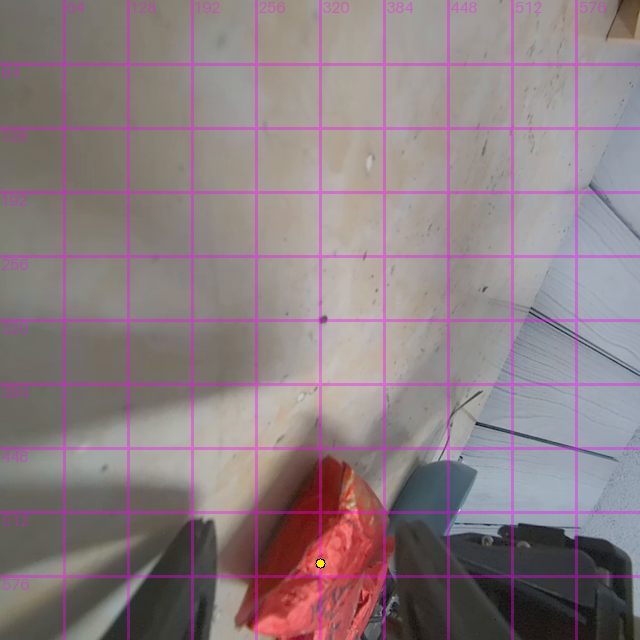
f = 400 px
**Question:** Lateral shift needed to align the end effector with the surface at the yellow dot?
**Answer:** Right by 0.3 inches.

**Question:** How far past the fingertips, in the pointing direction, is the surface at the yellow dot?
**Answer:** 0.5 inches.

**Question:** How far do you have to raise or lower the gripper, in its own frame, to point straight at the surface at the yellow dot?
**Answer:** Down by 1.2 inches.

